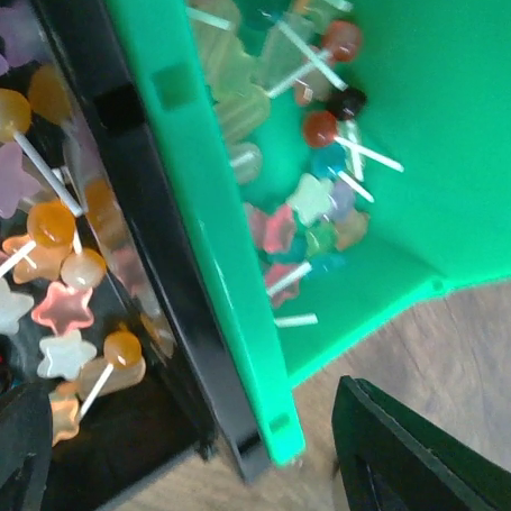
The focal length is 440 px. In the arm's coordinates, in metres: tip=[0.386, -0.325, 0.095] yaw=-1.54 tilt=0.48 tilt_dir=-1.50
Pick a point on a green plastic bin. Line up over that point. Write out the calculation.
Green plastic bin: at (449, 67)
Where the gripper would land: (185, 394)
Error right in the image ≈ 0.112 m
Error up in the image ≈ 0.064 m
Image right, in the arm's axes = (cos(yaw), sin(yaw)) = (cos(-1.54), sin(-1.54)) = (0.031, -1.000)
Image up, in the arm's axes = (-sin(yaw), cos(yaw)) = (1.000, 0.031)
Move = error right × image right + error up × image up = 0.112 × (0.031, -1.000) + 0.064 × (1.000, 0.031) = (0.067, -0.110) m
Target = tip + move = (0.386, -0.325) + (0.067, -0.110) = (0.453, -0.435) m
Distance to move = √(0.067² + (-0.110)²) = 0.129 m
Lined up before moving (within 0.02 m)? 0.129 ≥ 0.02, so no
